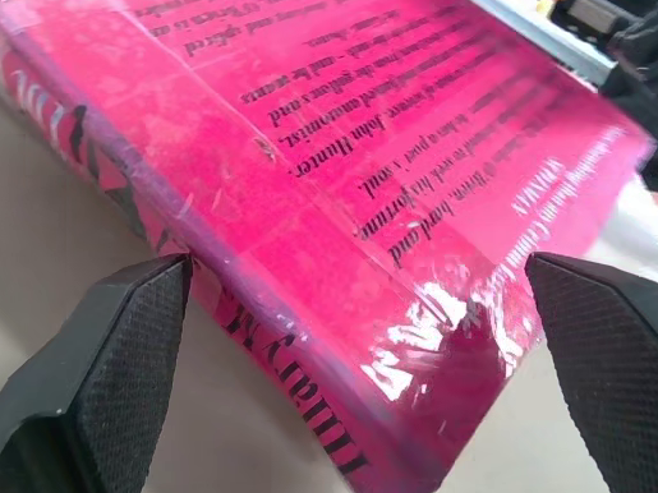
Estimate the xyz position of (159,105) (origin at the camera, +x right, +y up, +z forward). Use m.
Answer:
(-0.037, 0.031, 0.107)

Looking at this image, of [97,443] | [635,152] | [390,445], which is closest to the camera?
[97,443]

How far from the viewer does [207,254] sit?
96mm

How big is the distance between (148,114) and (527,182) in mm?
104

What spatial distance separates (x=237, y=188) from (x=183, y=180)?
0.011 metres

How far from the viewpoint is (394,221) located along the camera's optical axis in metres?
0.115

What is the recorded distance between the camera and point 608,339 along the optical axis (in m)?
0.077

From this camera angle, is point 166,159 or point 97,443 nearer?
point 97,443

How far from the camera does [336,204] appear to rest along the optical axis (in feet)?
0.363

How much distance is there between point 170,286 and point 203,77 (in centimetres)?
5.6

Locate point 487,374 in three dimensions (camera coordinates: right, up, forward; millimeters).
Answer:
(32, -26, 103)

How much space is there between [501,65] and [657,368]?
0.137 meters

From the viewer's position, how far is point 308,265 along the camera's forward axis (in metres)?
0.099

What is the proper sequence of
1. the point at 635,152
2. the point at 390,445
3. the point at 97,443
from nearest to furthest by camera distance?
the point at 97,443
the point at 390,445
the point at 635,152

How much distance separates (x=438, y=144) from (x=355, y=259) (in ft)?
0.177

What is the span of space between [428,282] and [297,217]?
32 mm

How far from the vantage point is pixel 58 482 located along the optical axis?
5.8 cm

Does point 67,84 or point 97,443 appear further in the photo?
point 67,84

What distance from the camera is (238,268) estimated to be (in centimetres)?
9.6

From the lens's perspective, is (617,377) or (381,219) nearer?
(617,377)

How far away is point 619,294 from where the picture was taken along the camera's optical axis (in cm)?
7.5

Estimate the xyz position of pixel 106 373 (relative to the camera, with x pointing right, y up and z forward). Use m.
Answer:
(-0.029, -0.016, 0.064)

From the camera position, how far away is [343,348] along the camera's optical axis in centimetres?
9.4
